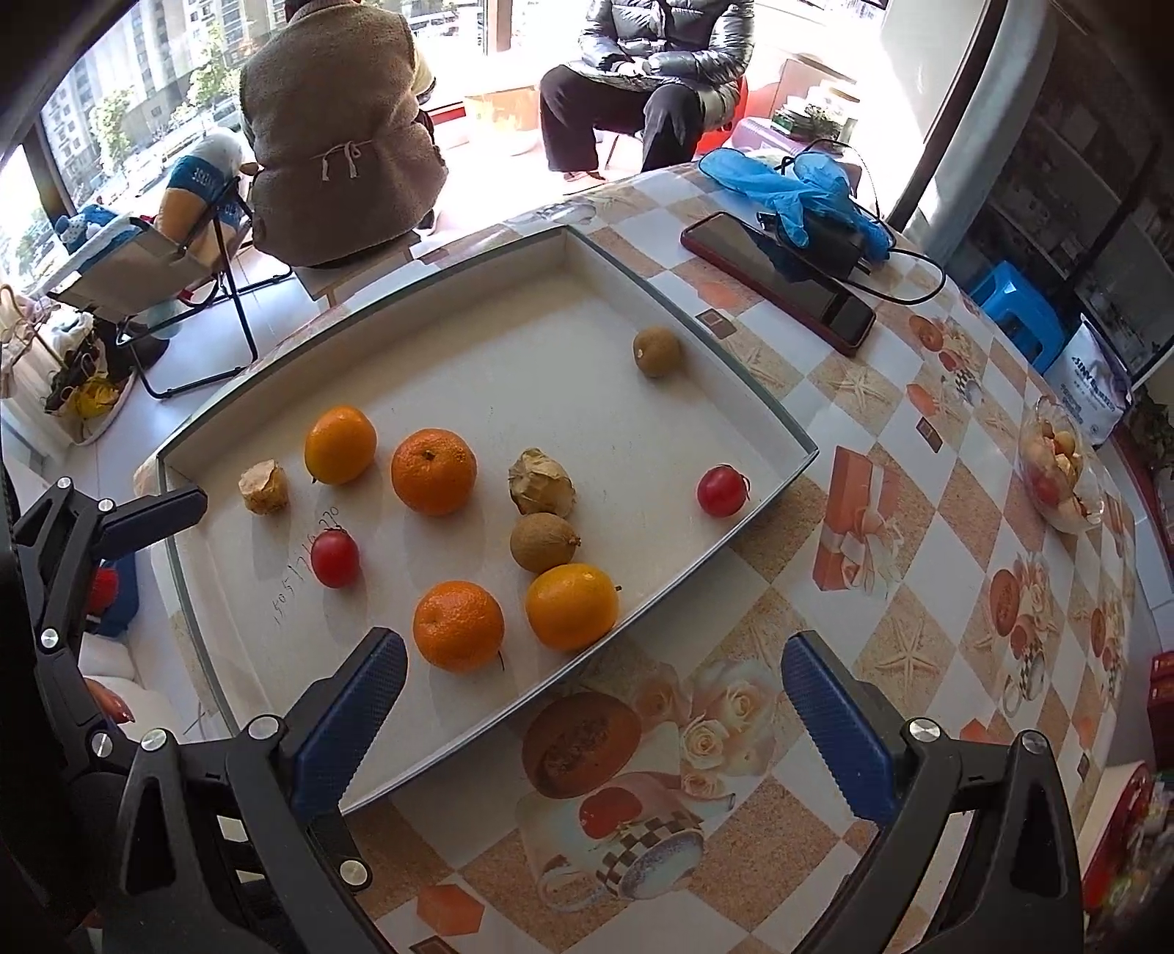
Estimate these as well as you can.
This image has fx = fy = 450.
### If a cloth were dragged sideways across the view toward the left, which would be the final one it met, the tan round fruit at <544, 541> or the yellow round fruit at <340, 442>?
the yellow round fruit

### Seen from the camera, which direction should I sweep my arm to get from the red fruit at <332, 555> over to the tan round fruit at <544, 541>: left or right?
right

